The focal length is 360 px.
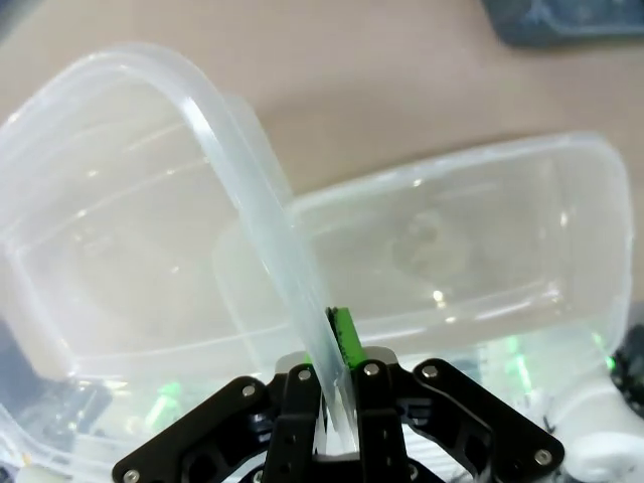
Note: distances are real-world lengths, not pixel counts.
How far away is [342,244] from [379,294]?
0.215ft

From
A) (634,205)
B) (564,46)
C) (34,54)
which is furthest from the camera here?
(34,54)

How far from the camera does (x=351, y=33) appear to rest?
28.7 cm

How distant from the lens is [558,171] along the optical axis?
0.292 m

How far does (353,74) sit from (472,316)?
0.267 metres

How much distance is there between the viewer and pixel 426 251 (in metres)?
0.344

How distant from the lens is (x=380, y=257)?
354 millimetres

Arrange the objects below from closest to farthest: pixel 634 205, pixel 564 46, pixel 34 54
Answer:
1. pixel 564 46
2. pixel 634 205
3. pixel 34 54

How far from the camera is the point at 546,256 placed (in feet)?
1.057

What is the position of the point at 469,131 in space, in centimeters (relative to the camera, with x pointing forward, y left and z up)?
(29.8, -13.2, 10.5)

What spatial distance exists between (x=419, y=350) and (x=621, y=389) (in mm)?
289

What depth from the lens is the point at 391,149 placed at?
0.317m

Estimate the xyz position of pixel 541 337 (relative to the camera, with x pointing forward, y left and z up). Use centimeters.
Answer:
(35.4, -24.9, -10.0)

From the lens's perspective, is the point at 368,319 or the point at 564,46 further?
the point at 368,319

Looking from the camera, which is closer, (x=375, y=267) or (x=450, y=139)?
(x=450, y=139)

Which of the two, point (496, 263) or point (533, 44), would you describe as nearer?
point (533, 44)

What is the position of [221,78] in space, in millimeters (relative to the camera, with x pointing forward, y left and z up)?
(320, 97, 165)

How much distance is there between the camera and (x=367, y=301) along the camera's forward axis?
0.374m

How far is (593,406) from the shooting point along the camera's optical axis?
1.042 ft

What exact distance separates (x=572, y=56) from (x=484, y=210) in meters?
0.180

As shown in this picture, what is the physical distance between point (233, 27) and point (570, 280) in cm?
42.7

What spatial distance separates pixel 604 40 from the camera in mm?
234

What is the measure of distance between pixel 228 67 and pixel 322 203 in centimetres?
16.2
